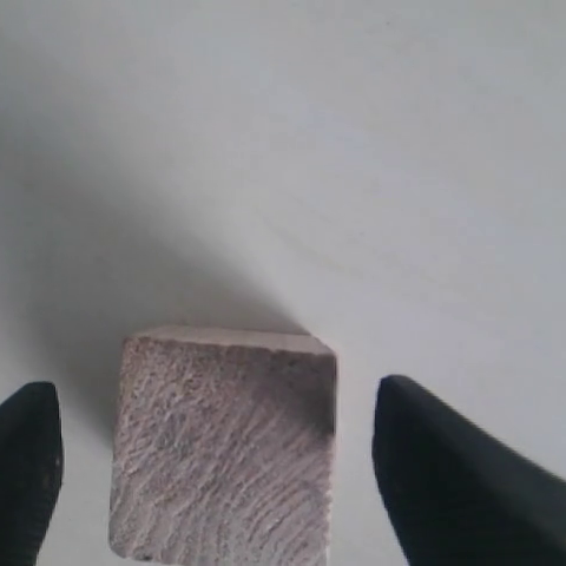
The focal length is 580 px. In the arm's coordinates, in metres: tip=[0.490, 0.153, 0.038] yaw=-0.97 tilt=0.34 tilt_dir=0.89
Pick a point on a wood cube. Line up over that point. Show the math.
Wood cube: pixel (226, 429)
Going straight down, the gripper lands at: (220, 407)
Gap right in the image ≈ 0.002 m
Gap up in the image ≈ -0.005 m
Image right, in the arm's axes = (cos(yaw), sin(yaw)) = (cos(-0.97), sin(-0.97)) = (0.565, -0.825)
Image up, in the arm's axes = (-sin(yaw), cos(yaw)) = (0.825, 0.565)
Move = gap right × image right + gap up × image up = 0.002 × (0.565, -0.825) + (-0.005) × (0.825, 0.565) = (-0.003, -0.004) m
Goal = tip + move = (0.490, 0.153) + (-0.003, -0.004) = (0.487, 0.149) m
Length of the move = √((-0.003)² + (-0.004)²) = 0.005 m
Lined up before the move (within 0.02 m)? 0.005 < 0.02, so yes
